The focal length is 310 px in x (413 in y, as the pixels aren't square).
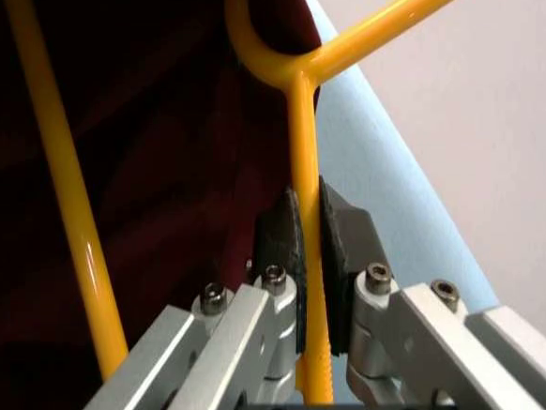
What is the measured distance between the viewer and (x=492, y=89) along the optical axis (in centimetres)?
48.6

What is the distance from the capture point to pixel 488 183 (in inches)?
19.59

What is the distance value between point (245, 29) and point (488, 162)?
0.512 metres

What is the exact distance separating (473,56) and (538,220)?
0.224 m

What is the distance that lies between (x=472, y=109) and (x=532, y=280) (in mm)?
233

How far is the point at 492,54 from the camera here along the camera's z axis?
0.481 metres

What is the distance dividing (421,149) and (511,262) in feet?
0.660

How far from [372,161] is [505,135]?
24.8 cm

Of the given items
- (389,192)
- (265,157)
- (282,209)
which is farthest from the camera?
(389,192)

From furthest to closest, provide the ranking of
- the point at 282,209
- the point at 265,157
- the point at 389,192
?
the point at 389,192
the point at 265,157
the point at 282,209

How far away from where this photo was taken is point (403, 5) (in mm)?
120

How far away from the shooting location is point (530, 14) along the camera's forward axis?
46.2 cm

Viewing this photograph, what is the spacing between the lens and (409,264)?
0.414 m

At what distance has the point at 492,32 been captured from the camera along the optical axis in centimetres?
47.9

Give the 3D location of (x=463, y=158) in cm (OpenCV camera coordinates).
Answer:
(32.1, -5.9, 50.6)

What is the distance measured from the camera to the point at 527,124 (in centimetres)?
47.5

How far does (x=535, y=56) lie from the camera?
46.5 cm

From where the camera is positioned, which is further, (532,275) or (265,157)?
(532,275)

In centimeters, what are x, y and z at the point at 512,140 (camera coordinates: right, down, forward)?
(38.7, -7.8, 48.3)

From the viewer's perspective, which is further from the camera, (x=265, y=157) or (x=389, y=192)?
(x=389, y=192)

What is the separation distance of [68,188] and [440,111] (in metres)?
0.545

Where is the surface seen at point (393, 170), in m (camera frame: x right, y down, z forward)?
(0.168, -0.036, 0.423)

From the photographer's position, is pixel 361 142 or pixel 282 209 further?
pixel 361 142
